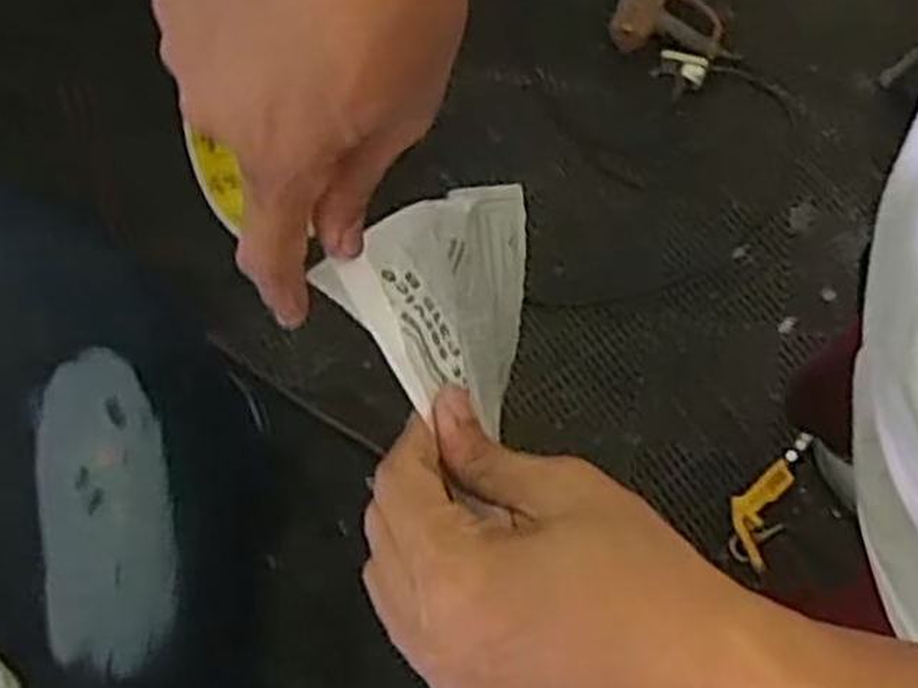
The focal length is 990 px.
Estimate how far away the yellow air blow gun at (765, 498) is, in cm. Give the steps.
Edge pixels: (802, 433), (754, 572)
True size ≈ 21.1 cm
Size in the image = √((802 − 754)² + (572 − 433)²) = 147 px
Depth = focal length × true size ÷ size in the image = 990 × 21.1 ÷ 147 = 142.1 cm
